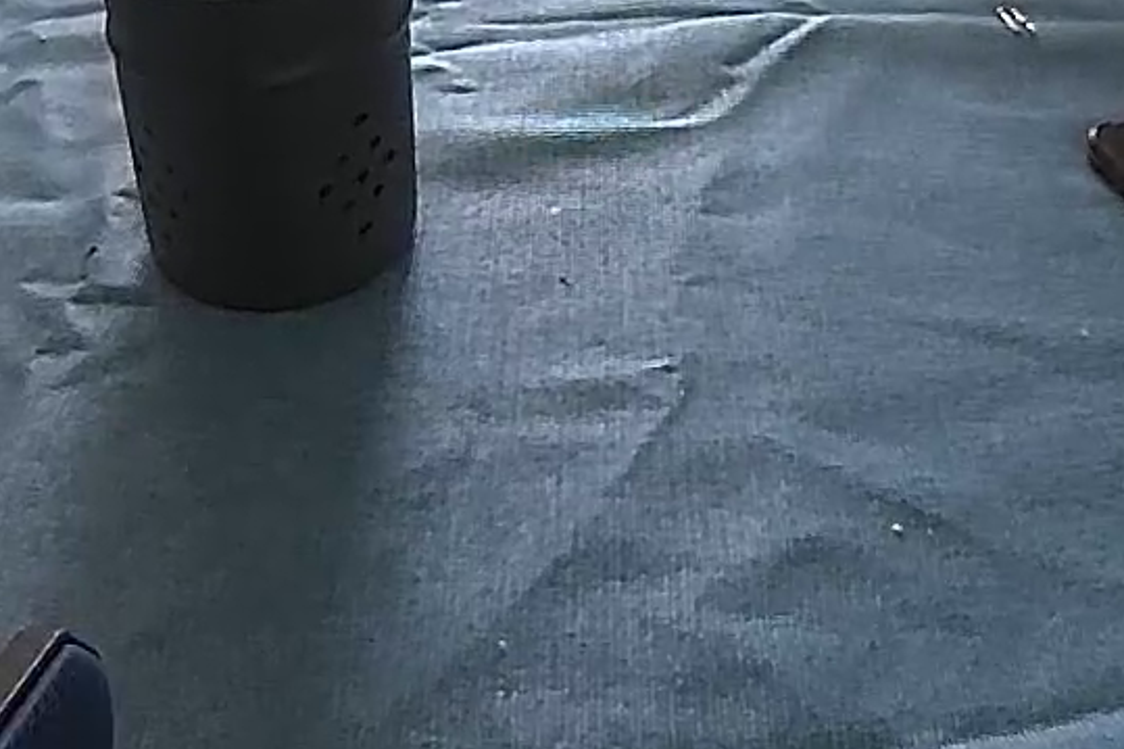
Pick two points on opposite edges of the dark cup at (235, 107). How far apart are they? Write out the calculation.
True size ≈ 7.0 cm
Endpoints: (124, 116), (411, 95)
Size in pixels = √((411 - 124)² + (116 - 95)²) = 288 px
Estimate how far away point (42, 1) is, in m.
0.452
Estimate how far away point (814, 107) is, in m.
0.400
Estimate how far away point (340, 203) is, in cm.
30.8
